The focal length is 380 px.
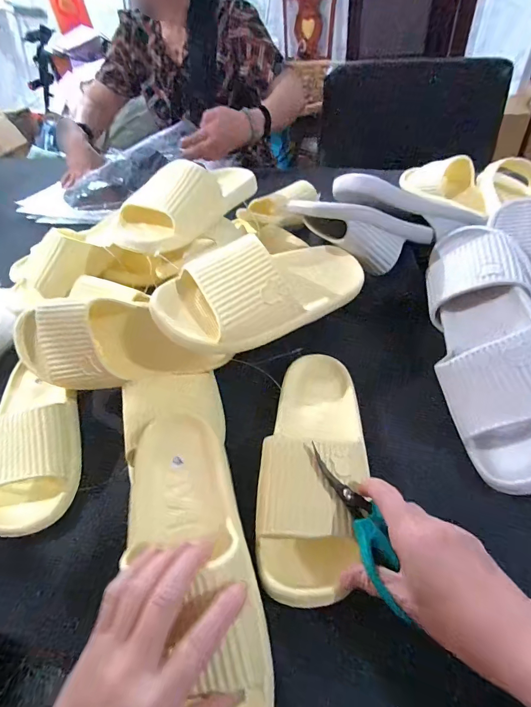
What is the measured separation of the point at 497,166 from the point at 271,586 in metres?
0.777

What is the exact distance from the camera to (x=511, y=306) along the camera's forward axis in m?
0.405

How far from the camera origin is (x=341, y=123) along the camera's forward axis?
1197 mm

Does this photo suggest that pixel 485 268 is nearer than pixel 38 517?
No

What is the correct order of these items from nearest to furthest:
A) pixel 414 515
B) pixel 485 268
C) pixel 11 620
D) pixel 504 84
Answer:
pixel 414 515 < pixel 485 268 < pixel 11 620 < pixel 504 84

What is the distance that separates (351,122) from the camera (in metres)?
1.195

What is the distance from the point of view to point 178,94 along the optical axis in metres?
1.096

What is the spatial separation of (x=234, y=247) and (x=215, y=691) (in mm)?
364

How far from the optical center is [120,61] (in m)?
1.080

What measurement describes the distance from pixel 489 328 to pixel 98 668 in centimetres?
44.4

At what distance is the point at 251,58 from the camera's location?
97.1cm

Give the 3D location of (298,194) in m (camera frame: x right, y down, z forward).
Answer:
(0.055, -0.263, 0.625)

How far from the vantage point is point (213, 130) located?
83.1 cm

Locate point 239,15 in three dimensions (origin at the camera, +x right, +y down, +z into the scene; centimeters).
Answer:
(-6.6, -84.9, 95.2)

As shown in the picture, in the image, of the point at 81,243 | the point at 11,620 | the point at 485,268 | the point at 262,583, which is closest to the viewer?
the point at 262,583

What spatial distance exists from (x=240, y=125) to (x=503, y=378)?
78.6 centimetres

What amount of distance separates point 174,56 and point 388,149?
0.693 metres

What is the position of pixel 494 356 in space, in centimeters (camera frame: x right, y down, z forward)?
(21.8, 0.3, 36.1)

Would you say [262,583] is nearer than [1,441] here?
Yes

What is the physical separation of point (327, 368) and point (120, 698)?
13.25 inches

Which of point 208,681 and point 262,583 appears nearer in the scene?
point 208,681

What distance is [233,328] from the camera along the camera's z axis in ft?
1.248

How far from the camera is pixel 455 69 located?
106.6cm
